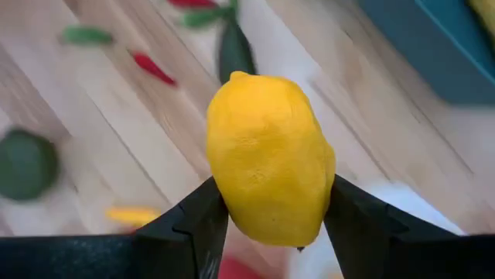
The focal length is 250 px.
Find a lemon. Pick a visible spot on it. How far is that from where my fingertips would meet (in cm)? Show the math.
Where the fingertips would meet: pixel (276, 185), depth ≈ 10.9 cm
Lemon: pixel (269, 158), depth ≈ 8.2 cm
Forward = object depth - fingertip depth = 8.2 - 10.9 = -2.7 cm
Right of the fingertips ≈ -0.5 cm
Down from the fingertips ≈ -1.3 cm
Distance = √(forward² + right² + down²) = √((-2.7)² + (-0.5)² + (-1.3)²) = 3.0 cm
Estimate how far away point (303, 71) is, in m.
0.267
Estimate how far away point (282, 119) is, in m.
0.084
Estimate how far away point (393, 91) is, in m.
0.261
